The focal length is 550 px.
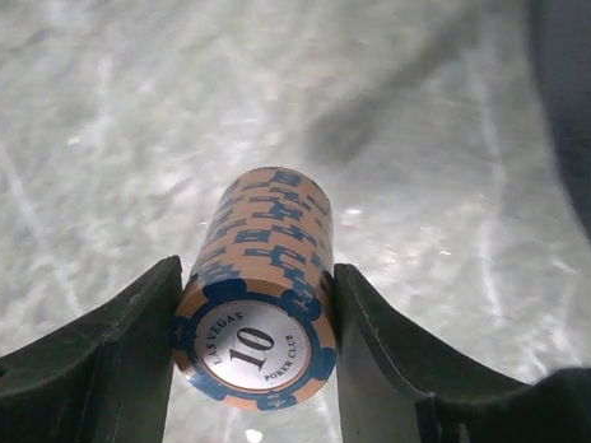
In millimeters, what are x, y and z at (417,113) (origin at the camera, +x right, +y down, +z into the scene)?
(44, -39, 201)

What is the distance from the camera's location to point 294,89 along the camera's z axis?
21.1cm

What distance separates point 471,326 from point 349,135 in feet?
0.311

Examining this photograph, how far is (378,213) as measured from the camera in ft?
0.733

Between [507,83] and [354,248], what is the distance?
88 mm

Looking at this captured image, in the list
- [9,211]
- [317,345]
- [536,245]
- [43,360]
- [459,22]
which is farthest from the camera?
[9,211]

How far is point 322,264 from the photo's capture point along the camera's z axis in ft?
0.468

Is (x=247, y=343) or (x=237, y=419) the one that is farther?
(x=237, y=419)

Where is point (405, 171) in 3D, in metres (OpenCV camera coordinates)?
(0.042, -0.019, 0.212)

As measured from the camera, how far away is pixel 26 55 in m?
0.243

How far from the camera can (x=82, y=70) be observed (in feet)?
0.779

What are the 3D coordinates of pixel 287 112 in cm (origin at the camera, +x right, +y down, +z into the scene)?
(-0.3, -4.3, 21.7)

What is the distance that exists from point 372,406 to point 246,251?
0.058 m

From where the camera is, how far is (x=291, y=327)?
0.129 m

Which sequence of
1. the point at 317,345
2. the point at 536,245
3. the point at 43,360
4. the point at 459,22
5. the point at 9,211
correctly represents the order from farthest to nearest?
the point at 9,211 → the point at 536,245 → the point at 459,22 → the point at 317,345 → the point at 43,360

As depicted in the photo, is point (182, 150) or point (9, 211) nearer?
point (182, 150)

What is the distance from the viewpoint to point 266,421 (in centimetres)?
29.7

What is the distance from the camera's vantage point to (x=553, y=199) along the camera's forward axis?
0.200m

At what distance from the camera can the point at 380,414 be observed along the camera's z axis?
0.079 m

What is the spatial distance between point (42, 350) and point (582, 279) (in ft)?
0.631

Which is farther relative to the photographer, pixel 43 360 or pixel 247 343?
pixel 247 343

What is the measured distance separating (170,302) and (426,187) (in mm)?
121

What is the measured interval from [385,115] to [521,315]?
0.097 m
